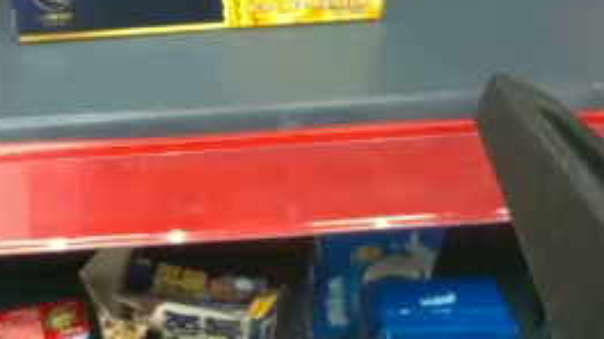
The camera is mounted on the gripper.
I need the actual distance from pixel [181, 33] to pixel [181, 111], not the on-screen one. 0.051m.
Nearer to camera: pixel [287, 136], or pixel [575, 230]? Pixel [575, 230].
Which one's further back, pixel [181, 111] or pixel [552, 179]? Pixel [181, 111].
How far are pixel [287, 136] and pixel [319, 170] from each other? 0.017m.
Tell me how far into the scene pixel [319, 170] sits, measured from the camera. 0.270m.
distance pixel [90, 26] and pixel [552, 179] 0.208m.
what depth is pixel [181, 33] at 0.293m.
For this image, determine the depth of pixel [90, 26]. 0.281m.
